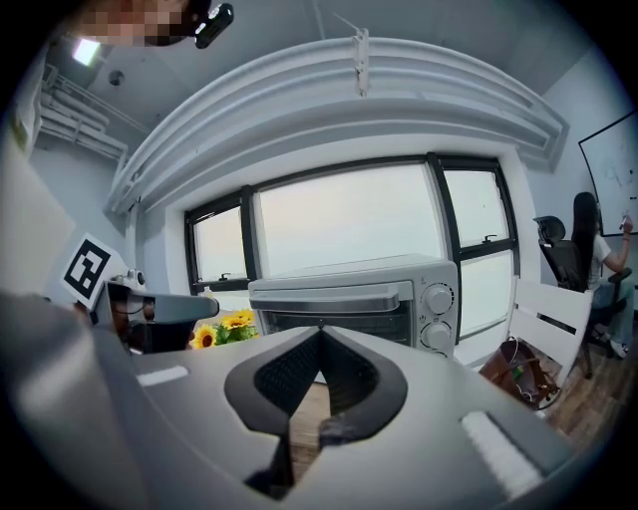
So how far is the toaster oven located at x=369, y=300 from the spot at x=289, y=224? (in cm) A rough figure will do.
Approximately 115 cm.
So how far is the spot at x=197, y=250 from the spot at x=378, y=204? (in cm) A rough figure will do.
Approximately 193 cm.
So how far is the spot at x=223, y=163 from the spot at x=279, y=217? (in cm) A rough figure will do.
Approximately 66 cm.
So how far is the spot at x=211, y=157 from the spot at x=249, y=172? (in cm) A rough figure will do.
Approximately 40 cm.
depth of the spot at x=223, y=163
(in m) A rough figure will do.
1.00 m from the camera.
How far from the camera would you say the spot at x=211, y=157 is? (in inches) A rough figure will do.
About 39 in from the camera.
